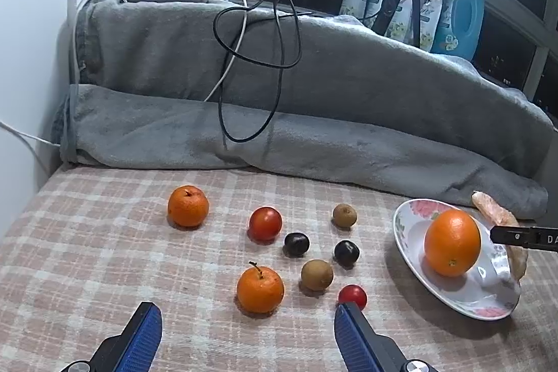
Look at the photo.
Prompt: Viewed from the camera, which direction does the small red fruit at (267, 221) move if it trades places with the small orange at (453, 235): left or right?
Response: right

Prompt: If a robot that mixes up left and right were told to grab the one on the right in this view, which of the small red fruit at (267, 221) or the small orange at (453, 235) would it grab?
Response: the small red fruit

